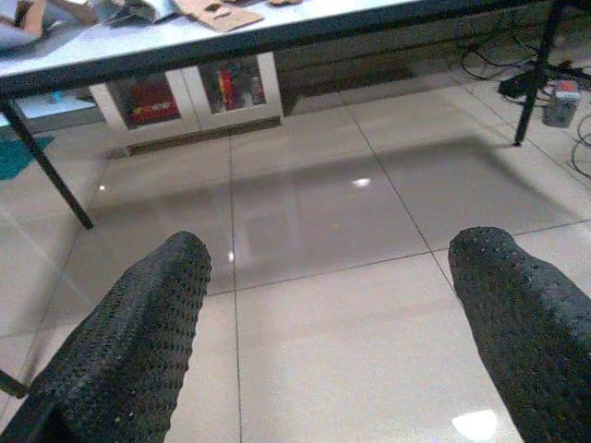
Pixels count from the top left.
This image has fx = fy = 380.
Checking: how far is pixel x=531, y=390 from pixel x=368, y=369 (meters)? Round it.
0.81 m.
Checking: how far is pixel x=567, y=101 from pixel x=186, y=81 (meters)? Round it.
1.35 m.
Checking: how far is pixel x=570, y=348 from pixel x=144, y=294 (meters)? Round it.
0.07 m.
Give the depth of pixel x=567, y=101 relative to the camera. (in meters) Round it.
1.27 m.
